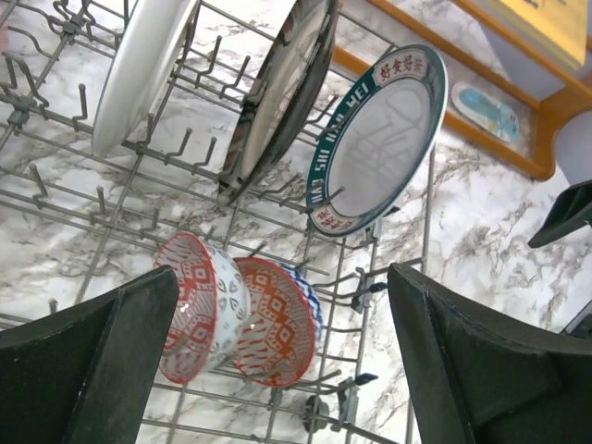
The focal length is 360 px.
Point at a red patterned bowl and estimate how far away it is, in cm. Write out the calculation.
Position in the image: (274, 351)
Edge pixels: (272, 386), (276, 264)
Size in pixels = sqrt((276 - 272)**2 + (386 - 264)**2) = 122 px
Real size ~ 11.0 cm
Depth = focal length * real size / size in pixels = 360 * 11.0 / 122 = 32.5 cm
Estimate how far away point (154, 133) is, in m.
0.414
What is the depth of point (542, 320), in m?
0.589
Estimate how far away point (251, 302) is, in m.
0.321
